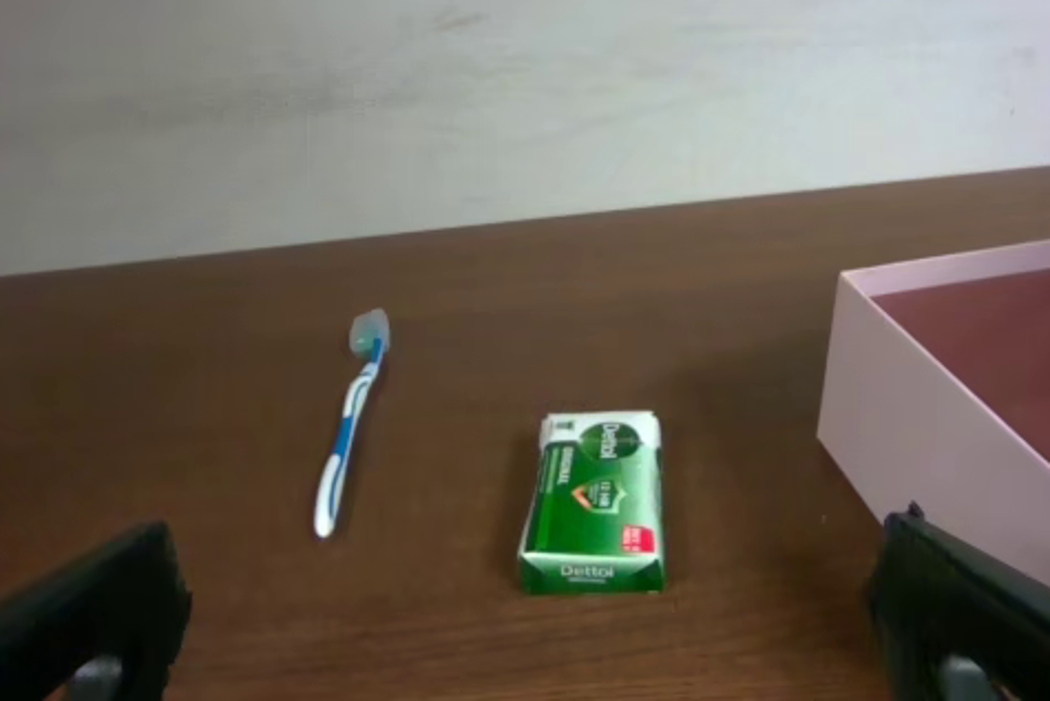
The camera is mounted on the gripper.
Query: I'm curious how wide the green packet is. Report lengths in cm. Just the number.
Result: 5.3
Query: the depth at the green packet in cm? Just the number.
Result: 28.1
